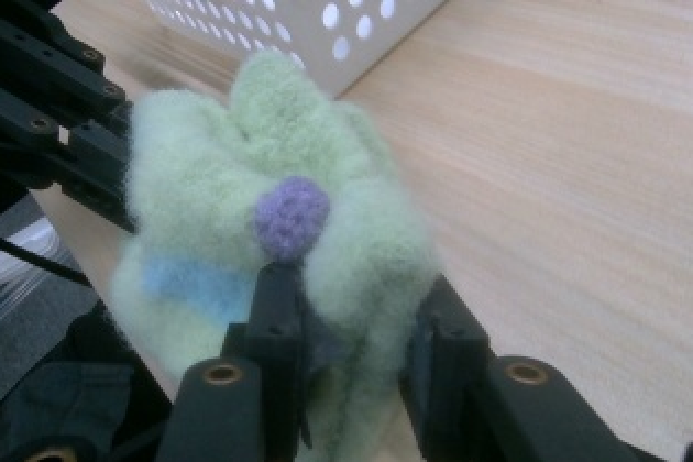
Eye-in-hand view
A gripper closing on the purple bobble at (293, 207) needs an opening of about 0.015 m.
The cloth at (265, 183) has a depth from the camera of 0.096 m.
